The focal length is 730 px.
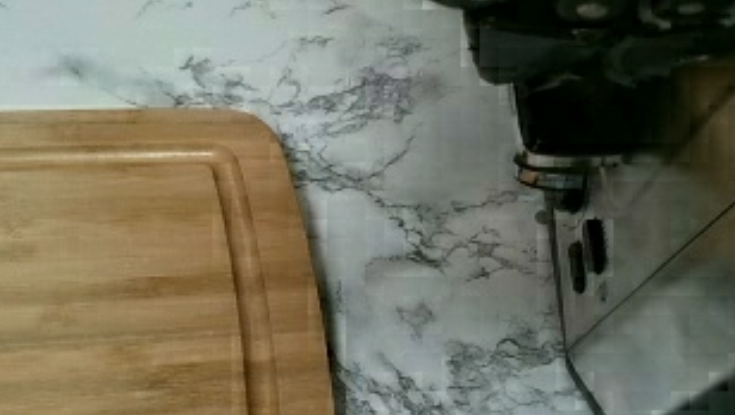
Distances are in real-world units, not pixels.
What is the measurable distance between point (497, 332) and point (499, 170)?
0.219ft

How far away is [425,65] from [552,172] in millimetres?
112

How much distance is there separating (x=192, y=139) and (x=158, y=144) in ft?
0.037

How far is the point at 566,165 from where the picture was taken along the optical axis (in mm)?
209

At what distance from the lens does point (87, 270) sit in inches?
9.58

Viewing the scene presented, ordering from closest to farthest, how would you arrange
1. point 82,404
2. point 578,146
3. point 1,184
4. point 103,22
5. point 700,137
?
point 700,137 < point 578,146 < point 82,404 < point 1,184 < point 103,22

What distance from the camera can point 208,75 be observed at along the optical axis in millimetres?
303

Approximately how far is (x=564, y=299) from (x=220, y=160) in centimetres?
12.7

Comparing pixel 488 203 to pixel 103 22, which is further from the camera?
pixel 103 22

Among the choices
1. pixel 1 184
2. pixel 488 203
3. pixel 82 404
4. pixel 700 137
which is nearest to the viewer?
pixel 700 137

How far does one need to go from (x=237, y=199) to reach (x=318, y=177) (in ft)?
0.122

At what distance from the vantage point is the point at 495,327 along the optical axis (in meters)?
0.259

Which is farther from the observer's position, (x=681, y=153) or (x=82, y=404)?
(x=82, y=404)

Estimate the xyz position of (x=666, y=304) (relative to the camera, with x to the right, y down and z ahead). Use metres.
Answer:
(0.070, 0.023, 0.168)

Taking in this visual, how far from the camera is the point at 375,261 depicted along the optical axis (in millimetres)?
269

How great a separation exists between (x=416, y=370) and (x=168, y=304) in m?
0.085

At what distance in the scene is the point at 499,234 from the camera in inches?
10.84

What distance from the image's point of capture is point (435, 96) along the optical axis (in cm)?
30.3

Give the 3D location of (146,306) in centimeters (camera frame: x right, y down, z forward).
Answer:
(-7.0, 3.1, 23.9)

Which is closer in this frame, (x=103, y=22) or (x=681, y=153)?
(x=681, y=153)

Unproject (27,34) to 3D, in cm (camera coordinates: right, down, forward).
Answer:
(-13.5, -6.9, 30.7)

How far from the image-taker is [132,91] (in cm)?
29.7

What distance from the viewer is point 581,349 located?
0.218 meters
